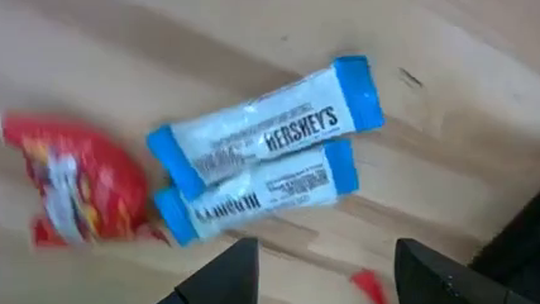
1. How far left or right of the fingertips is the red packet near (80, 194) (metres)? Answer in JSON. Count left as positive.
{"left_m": 0.097}
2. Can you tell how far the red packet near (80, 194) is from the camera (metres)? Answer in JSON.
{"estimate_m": 0.161}
